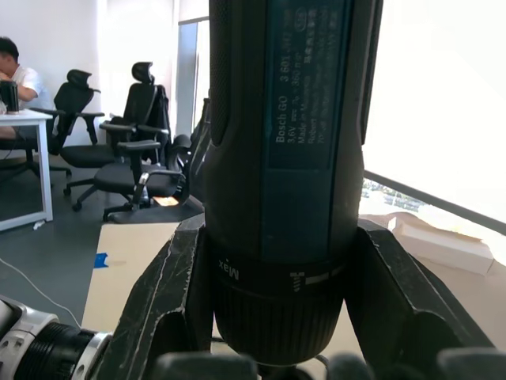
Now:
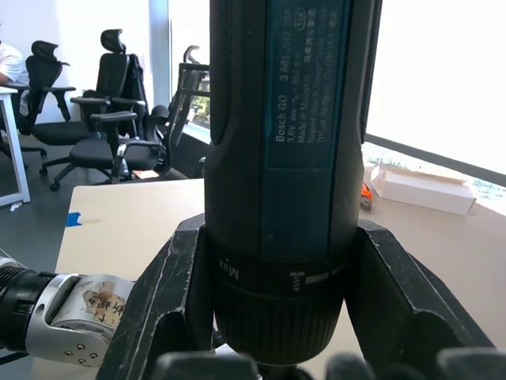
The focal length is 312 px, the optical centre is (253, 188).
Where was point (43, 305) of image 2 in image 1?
[83, 366]
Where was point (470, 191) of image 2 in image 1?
[489, 251]
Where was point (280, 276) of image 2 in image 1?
on the gripper
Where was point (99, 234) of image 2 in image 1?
[124, 278]
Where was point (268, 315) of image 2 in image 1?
on the gripper
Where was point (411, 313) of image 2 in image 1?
on the gripper
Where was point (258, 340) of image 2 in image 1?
on the gripper
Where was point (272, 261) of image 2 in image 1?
on the gripper
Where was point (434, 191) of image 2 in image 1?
[452, 248]
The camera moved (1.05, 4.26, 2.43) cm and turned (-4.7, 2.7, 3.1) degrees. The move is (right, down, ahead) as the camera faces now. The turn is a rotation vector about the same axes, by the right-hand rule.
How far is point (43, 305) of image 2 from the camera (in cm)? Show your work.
In image 1: (83, 366)
Lens distortion: small
Without the rotation = (83, 366) rotated by (4.7, -2.7, -3.1) degrees = (81, 347)
Disparity in y = 347 − 305 = 42 px
Pixels from centre = 347 − 188 = 159 px
Depth = (focal length × move down − pixels from centre × move ahead) ÷ disparity = (312 × 4.26 − 159 × 2.43) ÷ 42 = (1329.12 − 386.37) ÷ 42 = 942.75 ÷ 42 = 22.4 cm
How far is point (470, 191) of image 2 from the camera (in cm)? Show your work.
In image 1: (489, 251)
Lens distortion: small
Without the rotation = (489, 251) rotated by (4.7, -2.7, -3.1) degrees = (466, 211)
Disparity in y = 211 − 191 = 20 px
Pixels from centre = 211 − 188 = 23 px
Depth = (focal length × move down − pixels from centre × move ahead) ÷ disparity = (312 × 4.26 − 23 × 2.43) ÷ 20 = (1329.12 − 55.89) ÷ 20 = 1273.23 ÷ 20 = 63.7 cm
